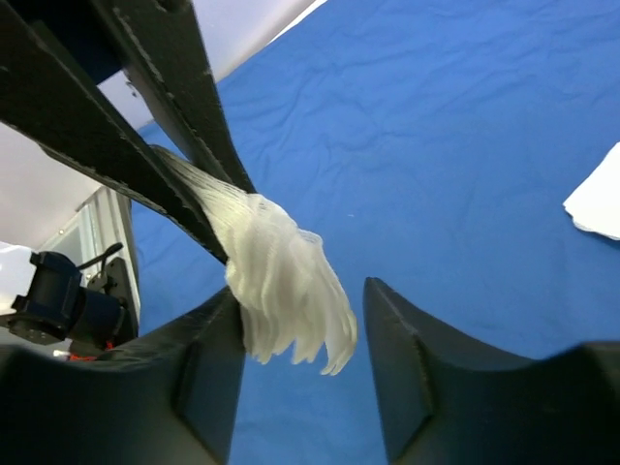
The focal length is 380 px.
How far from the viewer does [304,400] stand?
0.328 metres

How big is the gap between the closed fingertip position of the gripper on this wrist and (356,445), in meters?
0.210

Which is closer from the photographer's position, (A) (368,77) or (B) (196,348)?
(B) (196,348)

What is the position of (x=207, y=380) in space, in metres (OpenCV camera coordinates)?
(-0.023, 0.035, 0.089)

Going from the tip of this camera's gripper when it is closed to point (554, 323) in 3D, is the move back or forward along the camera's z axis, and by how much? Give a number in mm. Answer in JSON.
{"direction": "forward", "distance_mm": 117}

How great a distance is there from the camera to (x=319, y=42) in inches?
21.83

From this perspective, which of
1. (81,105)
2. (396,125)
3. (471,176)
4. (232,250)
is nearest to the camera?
(81,105)

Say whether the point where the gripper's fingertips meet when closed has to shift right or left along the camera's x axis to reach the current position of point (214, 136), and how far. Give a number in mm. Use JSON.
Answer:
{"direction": "left", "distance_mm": 21}

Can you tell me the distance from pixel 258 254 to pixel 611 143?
0.330 metres

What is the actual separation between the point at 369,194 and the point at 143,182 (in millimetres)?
319

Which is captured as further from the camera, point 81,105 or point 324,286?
point 324,286

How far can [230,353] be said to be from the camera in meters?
0.111

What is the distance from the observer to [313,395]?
327mm

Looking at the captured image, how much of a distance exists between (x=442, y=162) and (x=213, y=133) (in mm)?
315

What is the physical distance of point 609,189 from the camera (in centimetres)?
27.7

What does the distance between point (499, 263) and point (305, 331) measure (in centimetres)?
23.4

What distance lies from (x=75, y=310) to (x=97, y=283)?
0.378 ft

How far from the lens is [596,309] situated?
10.15 inches

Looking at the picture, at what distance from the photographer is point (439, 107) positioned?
0.401 metres

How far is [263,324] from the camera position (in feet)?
0.401

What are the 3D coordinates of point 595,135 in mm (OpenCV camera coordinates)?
(237, -79, 311)

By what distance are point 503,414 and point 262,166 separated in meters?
0.464

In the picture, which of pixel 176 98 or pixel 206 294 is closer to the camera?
pixel 176 98

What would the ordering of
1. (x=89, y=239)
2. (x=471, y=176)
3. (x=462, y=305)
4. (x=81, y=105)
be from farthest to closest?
1. (x=89, y=239)
2. (x=471, y=176)
3. (x=462, y=305)
4. (x=81, y=105)

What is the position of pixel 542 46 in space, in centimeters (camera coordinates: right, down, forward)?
(23.3, -18.4, 37.4)

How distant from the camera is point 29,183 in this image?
0.639 metres

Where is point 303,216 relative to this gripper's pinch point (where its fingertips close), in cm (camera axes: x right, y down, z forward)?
(-0.2, -3.5, 27.2)
